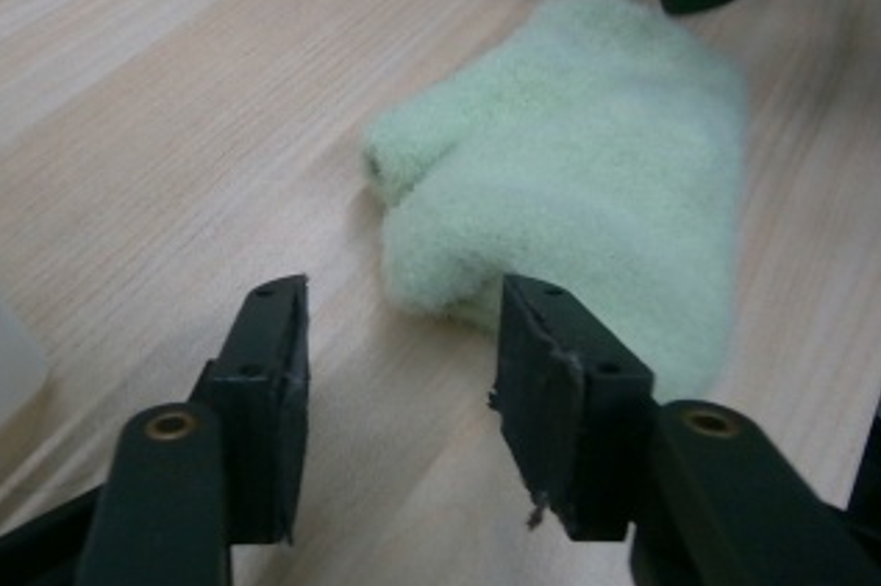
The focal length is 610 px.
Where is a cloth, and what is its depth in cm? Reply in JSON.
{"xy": [587, 156], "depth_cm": 11.7}
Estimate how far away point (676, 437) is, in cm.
6.2
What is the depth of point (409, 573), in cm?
10.6
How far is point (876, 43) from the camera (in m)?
0.187
